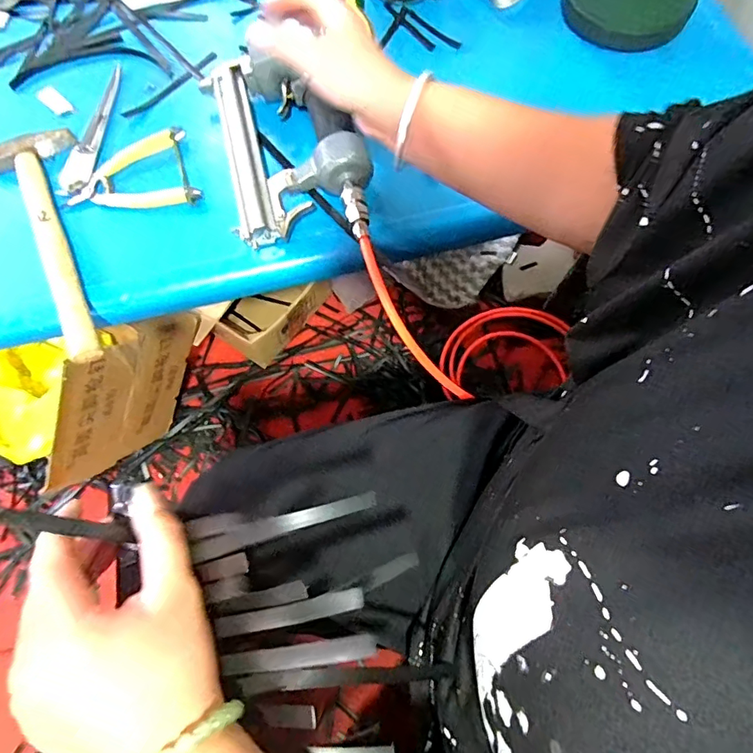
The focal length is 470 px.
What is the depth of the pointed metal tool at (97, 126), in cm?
51.3
